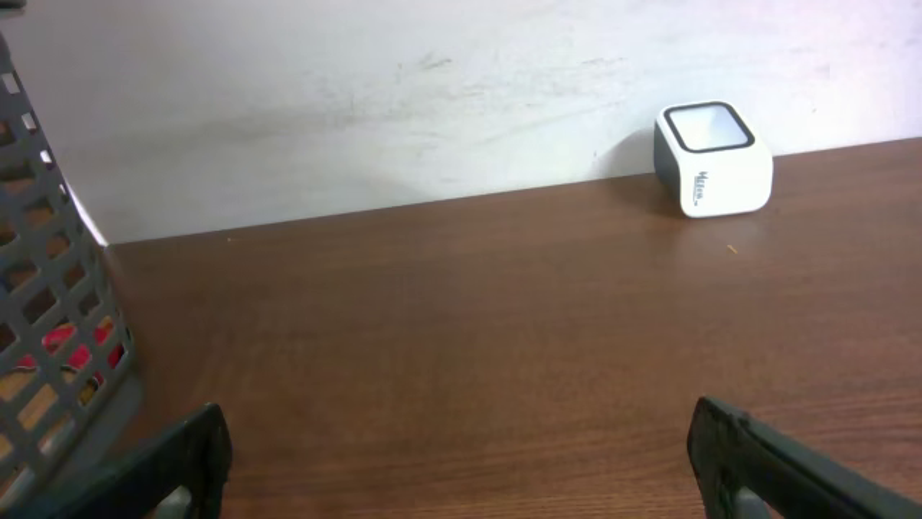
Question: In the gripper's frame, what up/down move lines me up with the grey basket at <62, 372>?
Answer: Go 4.9 in down.

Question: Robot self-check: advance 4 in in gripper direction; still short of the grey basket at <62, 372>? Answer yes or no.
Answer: yes

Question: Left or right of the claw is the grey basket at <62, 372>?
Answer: The answer is left.

